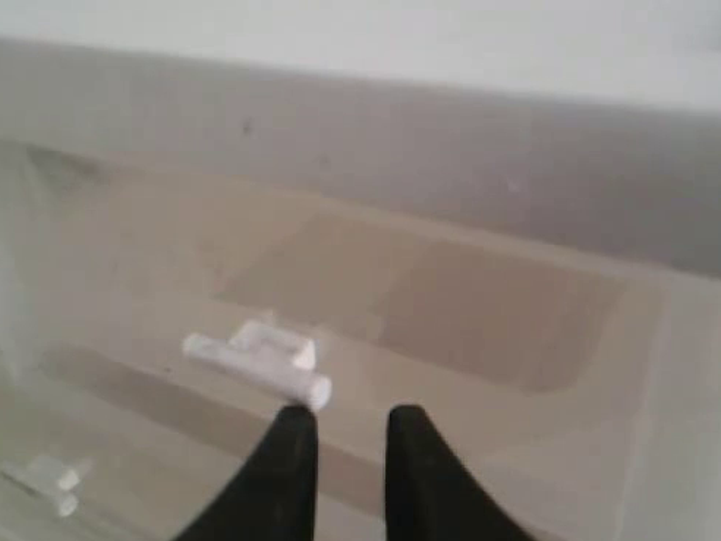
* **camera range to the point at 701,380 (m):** 0.099
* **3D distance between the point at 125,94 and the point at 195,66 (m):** 0.016
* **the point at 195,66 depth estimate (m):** 0.102
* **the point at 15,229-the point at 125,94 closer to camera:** point at 125,94
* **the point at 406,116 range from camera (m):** 0.088
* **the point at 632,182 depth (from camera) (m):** 0.076
